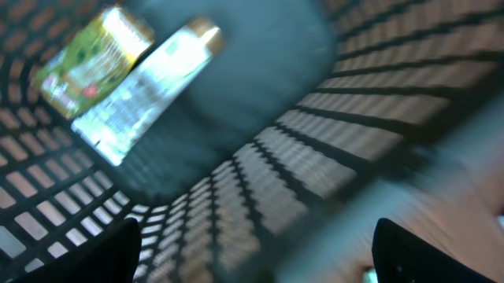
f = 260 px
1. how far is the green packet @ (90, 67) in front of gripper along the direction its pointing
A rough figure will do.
9 inches.
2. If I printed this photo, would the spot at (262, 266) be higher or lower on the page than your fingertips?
Lower.
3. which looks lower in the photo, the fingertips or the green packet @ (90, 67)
The fingertips.
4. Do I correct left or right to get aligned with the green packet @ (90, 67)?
Left.
